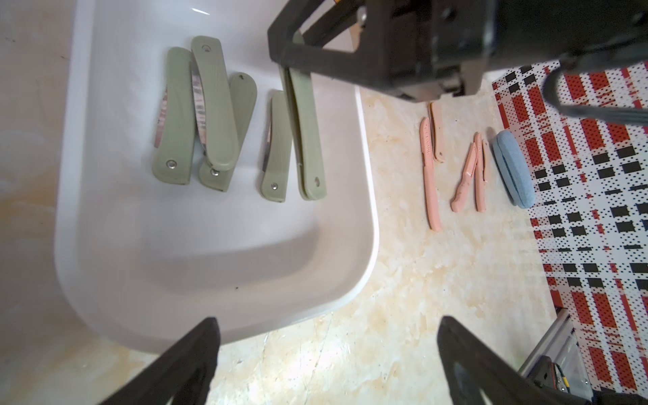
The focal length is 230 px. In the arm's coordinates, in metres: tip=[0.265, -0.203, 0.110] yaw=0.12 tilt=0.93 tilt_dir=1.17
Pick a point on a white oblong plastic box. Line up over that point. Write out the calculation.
White oblong plastic box: at (167, 255)
Where the gripper would land: (289, 316)
Gap right in the picture ≈ -0.062 m
Gap up in the picture ≈ 0.033 m
Picture right, in the arm's axes = (cos(yaw), sin(yaw)) = (cos(0.12), sin(0.12)) = (0.993, 0.120)
Picture up, in the arm's axes = (-sin(yaw), cos(yaw)) = (-0.120, 0.993)
Move = gap right × picture right + gap up × picture up = -0.062 × (0.993, 0.120) + 0.033 × (-0.120, 0.993) = (-0.066, 0.025) m
New position = tip + move = (0.265, -0.203) + (-0.066, 0.025) = (0.199, -0.178) m
Length of the move = √((-0.066)² + 0.025²) = 0.071 m
Lined up already (within 0.02 m)? 0.071 ≥ 0.02, so no
